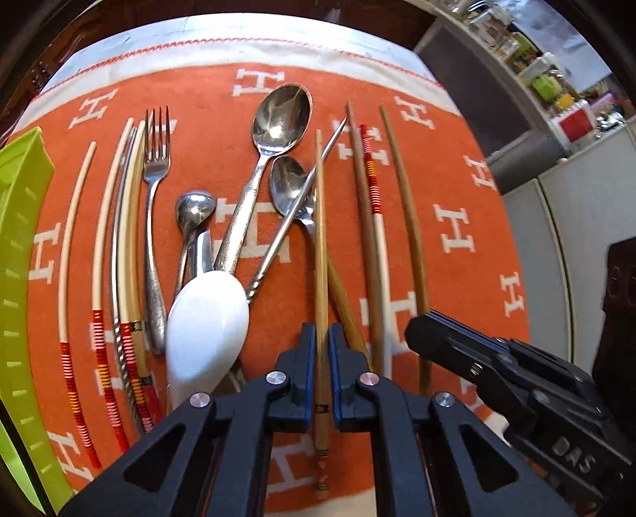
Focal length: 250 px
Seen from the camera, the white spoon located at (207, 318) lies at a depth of 105 millimetres.
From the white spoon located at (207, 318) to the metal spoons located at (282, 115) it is 145 millimetres.
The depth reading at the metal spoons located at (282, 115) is 152 millimetres.
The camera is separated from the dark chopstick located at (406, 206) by 184 millimetres.
